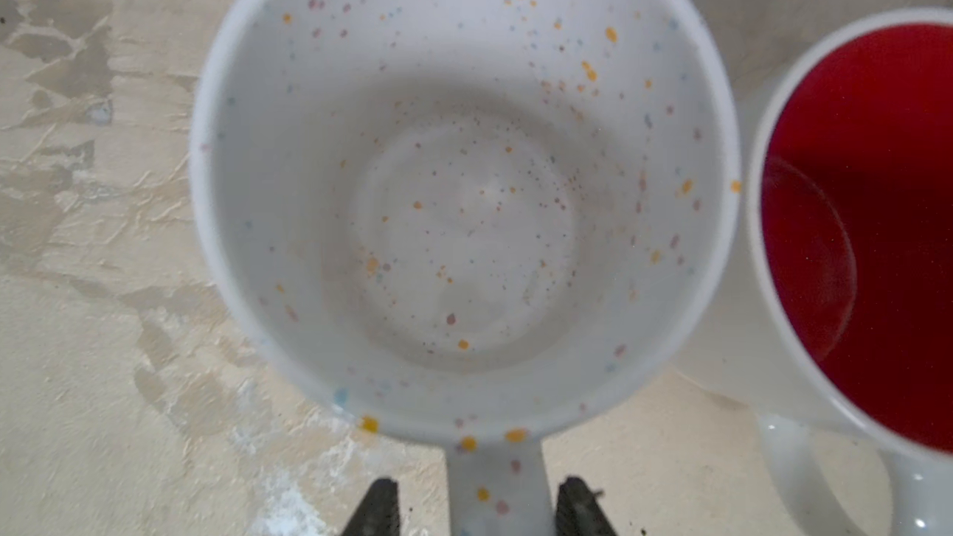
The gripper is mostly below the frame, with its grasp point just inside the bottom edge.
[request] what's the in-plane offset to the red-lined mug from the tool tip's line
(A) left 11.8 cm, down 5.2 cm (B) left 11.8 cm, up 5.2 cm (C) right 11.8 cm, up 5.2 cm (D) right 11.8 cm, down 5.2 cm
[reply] C
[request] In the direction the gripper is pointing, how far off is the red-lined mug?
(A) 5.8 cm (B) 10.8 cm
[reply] A
